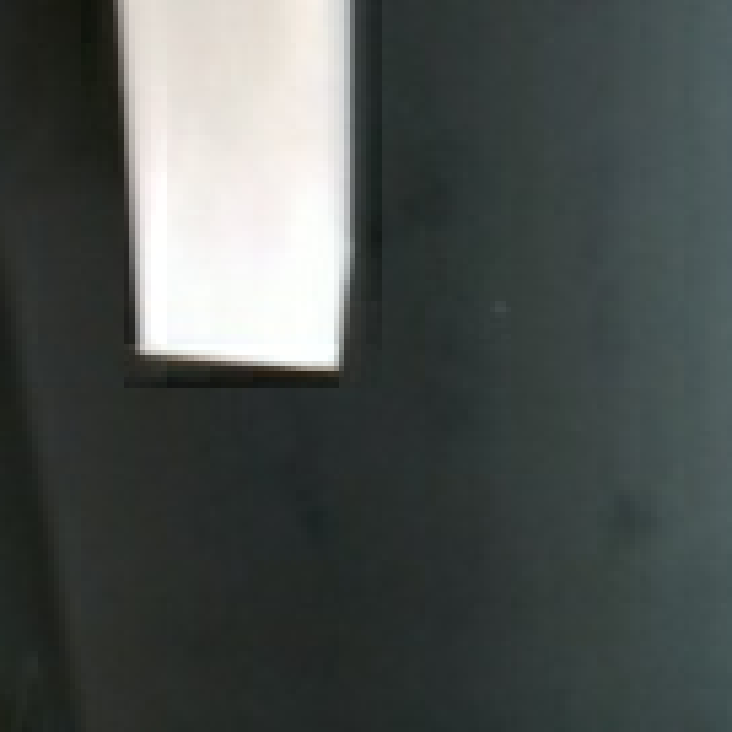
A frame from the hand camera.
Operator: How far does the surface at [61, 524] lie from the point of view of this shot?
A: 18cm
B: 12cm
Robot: A
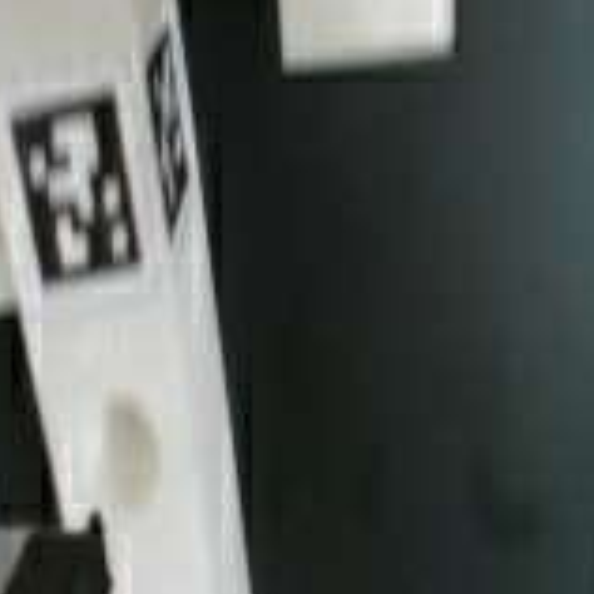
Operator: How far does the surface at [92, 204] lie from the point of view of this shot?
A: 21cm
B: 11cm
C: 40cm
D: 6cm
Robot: B
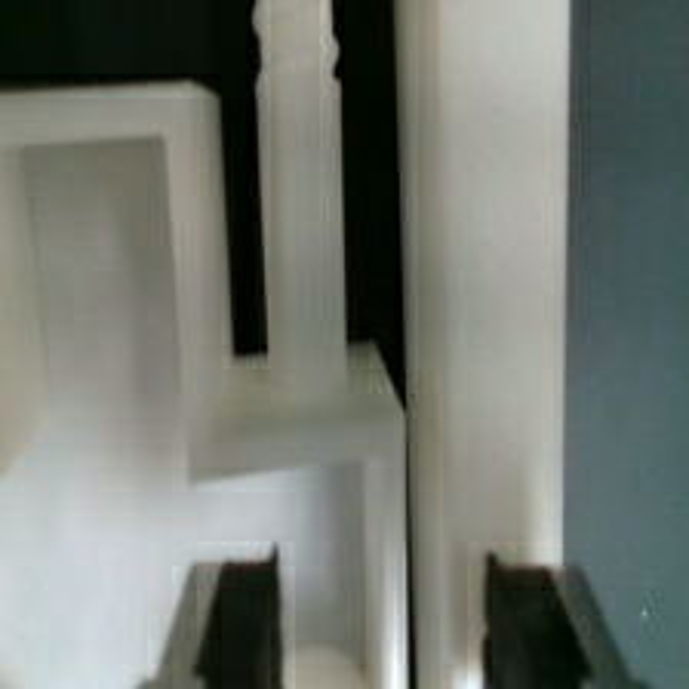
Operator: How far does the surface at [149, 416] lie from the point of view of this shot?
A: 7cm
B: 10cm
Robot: B
